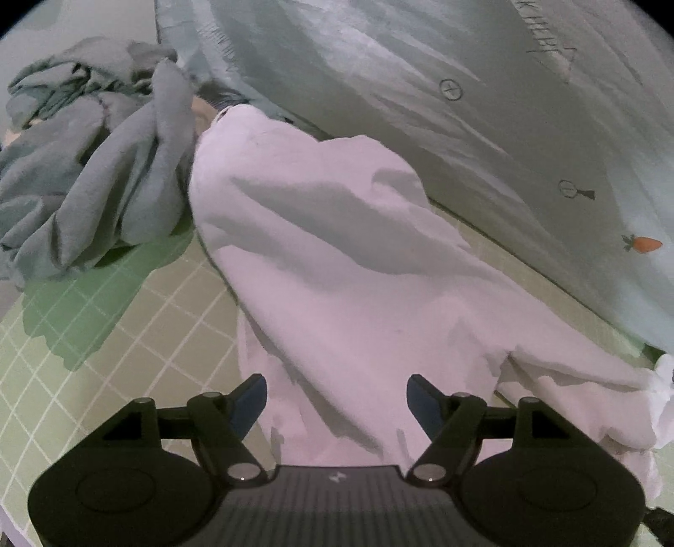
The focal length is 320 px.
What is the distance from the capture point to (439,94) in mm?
304

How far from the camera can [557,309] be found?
0.356 metres

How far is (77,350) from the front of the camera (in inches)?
7.86

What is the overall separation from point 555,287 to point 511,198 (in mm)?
152

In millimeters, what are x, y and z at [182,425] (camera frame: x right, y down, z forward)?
(-47, 39, 80)

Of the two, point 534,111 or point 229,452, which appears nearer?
point 229,452

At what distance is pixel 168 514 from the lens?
4.0 centimetres

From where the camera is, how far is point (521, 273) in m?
0.379

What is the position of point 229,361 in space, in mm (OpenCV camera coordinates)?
(-84, 51, 234)

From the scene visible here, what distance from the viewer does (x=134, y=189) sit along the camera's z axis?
224mm

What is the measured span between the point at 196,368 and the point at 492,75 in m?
0.414

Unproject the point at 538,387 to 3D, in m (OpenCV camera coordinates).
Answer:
(0.204, 0.091, 0.257)

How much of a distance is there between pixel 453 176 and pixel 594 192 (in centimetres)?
19.6

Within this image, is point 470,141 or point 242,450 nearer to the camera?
point 242,450

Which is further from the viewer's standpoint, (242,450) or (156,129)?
(156,129)

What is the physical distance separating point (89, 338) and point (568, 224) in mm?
555

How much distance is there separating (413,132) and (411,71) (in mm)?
85

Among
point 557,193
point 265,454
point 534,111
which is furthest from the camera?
point 557,193

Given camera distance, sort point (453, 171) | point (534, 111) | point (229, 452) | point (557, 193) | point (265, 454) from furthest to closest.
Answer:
point (453, 171), point (557, 193), point (534, 111), point (265, 454), point (229, 452)

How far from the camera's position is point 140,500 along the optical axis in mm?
41

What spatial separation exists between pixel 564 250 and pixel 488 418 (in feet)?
1.319

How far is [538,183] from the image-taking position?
0.313 metres

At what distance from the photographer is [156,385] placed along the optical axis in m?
0.206
